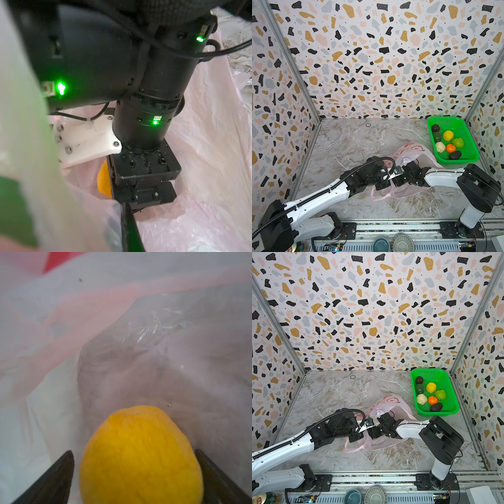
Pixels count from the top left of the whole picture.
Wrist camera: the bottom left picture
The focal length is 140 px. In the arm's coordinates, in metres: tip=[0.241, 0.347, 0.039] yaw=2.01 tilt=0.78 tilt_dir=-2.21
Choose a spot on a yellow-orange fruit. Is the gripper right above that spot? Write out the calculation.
Yellow-orange fruit: pixel (140, 461)
Spot straight below the gripper: (131, 457)
Gap right in the image ≈ 0.016 m
Gap up in the image ≈ 0.007 m, after correcting for the viewing angle (in raw pixels, the point is below the landing spot)
Image right, in the arm's axes = (cos(yaw), sin(yaw)) = (cos(2.01), sin(2.01)) = (-0.425, 0.905)
Image up, in the arm's axes = (-sin(yaw), cos(yaw)) = (-0.905, -0.425)
Move = gap right × image right + gap up × image up = 0.016 × (-0.425, 0.905) + 0.007 × (-0.905, -0.425) = (-0.013, 0.012) m
Goal = tip + move = (0.241, 0.347) + (-0.013, 0.012) = (0.228, 0.359) m
Length of the move = √((-0.013)² + 0.012²) = 0.018 m
Lined up (within 0.02 m)? 0.018 < 0.02, so yes
